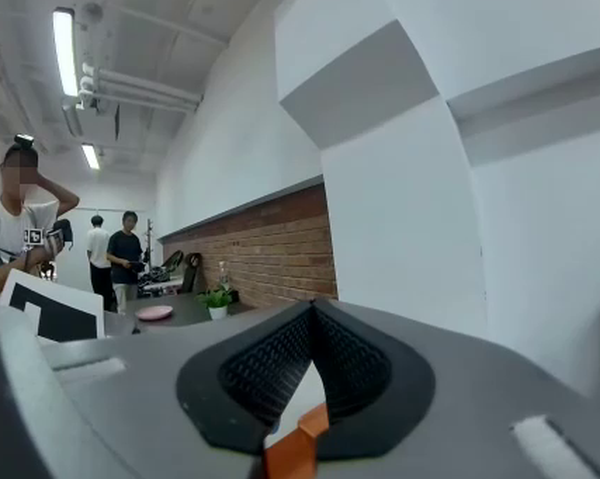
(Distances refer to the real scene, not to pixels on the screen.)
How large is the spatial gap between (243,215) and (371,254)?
1105mm

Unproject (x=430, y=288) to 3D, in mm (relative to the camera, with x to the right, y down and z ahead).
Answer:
(300, 125, 449)

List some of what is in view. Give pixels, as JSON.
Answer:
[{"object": "orange container", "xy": [290, 460]}]

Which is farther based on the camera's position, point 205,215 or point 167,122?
point 167,122

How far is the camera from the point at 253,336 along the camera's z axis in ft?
0.249

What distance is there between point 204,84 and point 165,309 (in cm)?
223.4

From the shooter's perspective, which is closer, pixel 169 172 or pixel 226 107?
pixel 226 107

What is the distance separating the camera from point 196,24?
119.6 centimetres

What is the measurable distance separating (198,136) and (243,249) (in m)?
1.300

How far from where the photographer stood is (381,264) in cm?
54.2

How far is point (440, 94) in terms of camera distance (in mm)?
359

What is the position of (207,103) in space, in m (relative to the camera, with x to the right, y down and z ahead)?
(-0.957, -1.304, 1.750)

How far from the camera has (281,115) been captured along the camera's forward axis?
0.891 metres

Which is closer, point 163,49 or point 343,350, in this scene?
point 343,350

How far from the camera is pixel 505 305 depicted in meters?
0.448

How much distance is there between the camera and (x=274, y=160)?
0.948 metres

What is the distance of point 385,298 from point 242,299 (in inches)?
49.87

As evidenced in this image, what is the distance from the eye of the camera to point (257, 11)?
41.54 inches
